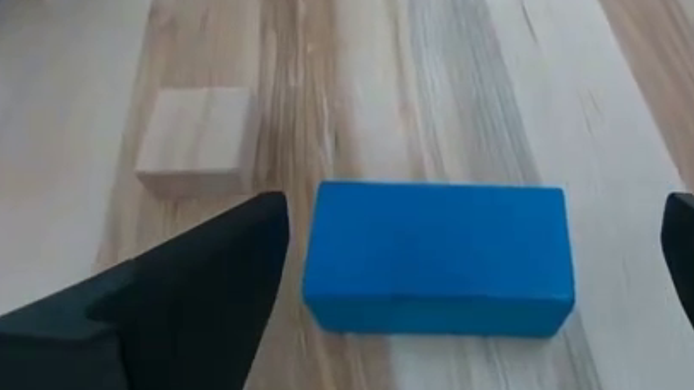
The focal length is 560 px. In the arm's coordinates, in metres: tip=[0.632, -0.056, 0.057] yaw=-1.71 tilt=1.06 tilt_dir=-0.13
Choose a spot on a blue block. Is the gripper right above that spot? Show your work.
Blue block: pixel (440, 259)
Where the gripper would land: (475, 260)
Gap right in the picture ≈ -0.008 m
Gap up in the picture ≈ 0.000 m
Picture right, in the arm's axes = (cos(yaw), sin(yaw)) = (cos(-1.71), sin(-1.71)) = (-0.139, -0.990)
Picture up, in the arm's axes = (-sin(yaw), cos(yaw)) = (0.990, -0.139)
Move = gap right × picture right + gap up × picture up = -0.008 × (-0.139, -0.990) + 0.000 × (0.990, -0.139) = (0.001, 0.008) m
Target = tip + move = (0.632, -0.056) + (0.001, 0.008) = (0.633, -0.048) m
Distance to move = √(0.001² + 0.008²) = 0.008 m
Lined up (within 0.02 m)? 0.008 < 0.02, so yes
